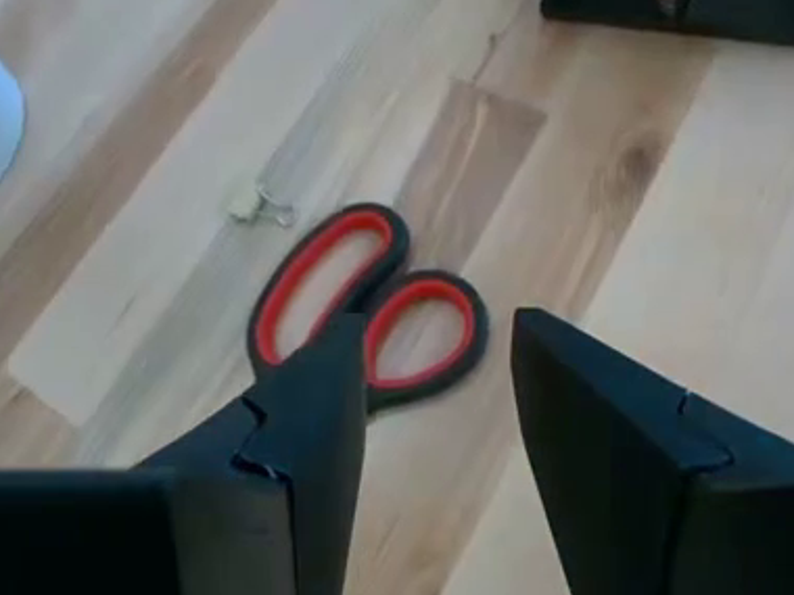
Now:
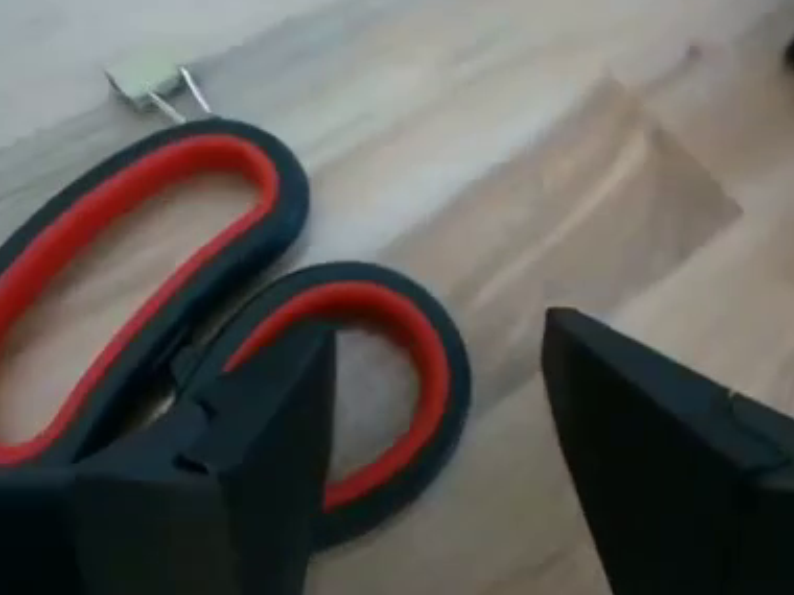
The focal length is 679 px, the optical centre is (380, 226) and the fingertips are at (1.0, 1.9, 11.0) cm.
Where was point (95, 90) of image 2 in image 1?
[220, 221]
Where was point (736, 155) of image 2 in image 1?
[533, 86]
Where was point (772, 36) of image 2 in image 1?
[531, 5]
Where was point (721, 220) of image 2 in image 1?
[537, 125]
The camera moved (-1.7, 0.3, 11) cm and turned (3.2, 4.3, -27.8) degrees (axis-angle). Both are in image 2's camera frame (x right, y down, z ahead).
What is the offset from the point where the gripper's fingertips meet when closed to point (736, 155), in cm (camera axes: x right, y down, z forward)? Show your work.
Match in image 1: (533, 86)
Lens distortion: small
With the camera's turn undone = (533, 86) rotated by (-3.2, -4.3, 27.8) degrees = (519, 199)
Shift in x = 519 - 736 = -217 px
Pixels from centre = 519 - 380 = 139 px
Depth = (focal length * move right - pixels from centre * move ahead) / shift = (679 * (-1.7) - 139 * 11) / (-217) = (-1154.3 - 1529) / (-217) = -2683.3 / (-217) = 12.4 cm
Right of the camera = (x - centre x) * depth / focal length = (736 - 380) * 12.4 / 679 = 6.5 cm
Down from the camera = (y - centre y) * depth / focal length = (155 - 226) * 12.4 / 679 = -1.3 cm
Offset = (right, down, depth) - fingertips = (6.5, -1.3, 12.4) - (1.0, 1.9, 11.0) = (5.5, -3.2, 1.4) cm
Is that point where the fingertips would close? no
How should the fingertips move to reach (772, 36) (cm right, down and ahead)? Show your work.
Match in image 1: (531, 5)
Lens distortion: small
With the camera's turn undone = (531, 5) rotated by (-3.2, -4.3, 27.8) degrees = (552, 129)
Shift in x = 552 - 772 = -220 px
Pixels from centre = 552 - 380 = 172 px
Depth = (focal length * move right - pixels from centre * move ahead) / shift = (679 * (-1.7) - 172 * 11) / (-220) = (-1154.3 - 1892) / (-220) = -3046.3 / (-220) = 13.8 cm
Right of the camera = (x - centre x) * depth / focal length = (772 - 380) * 13.8 / 679 = 8.0 cm
Down from the camera = (y - centre y) * depth / focal length = (36 - 226) * 13.8 / 679 = -3.9 cm
Offset = (right, down, depth) - fingertips = (8.0, -3.9, 13.8) - (1.0, 1.9, 11.0) = (7.0, -5.8, 2.8) cm
Is that point where the fingertips would close? no
